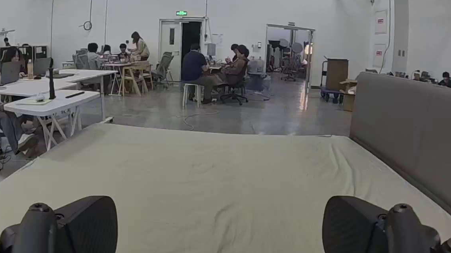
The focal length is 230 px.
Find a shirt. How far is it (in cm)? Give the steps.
Position in the image: (194, 60)
Edge pixels: (190, 81), (197, 51)
Size in pixels = √((197 - 190)² + (81 - 51)²) = 31 px
Physical size ≈ 58.2 cm
Distance from the camera = focal length × physical size / size in pixels = 230 × 58.2 / 31 = 431.8 cm
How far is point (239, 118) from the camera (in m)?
3.868
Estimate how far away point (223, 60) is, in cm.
721.6
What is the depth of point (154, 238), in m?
0.595
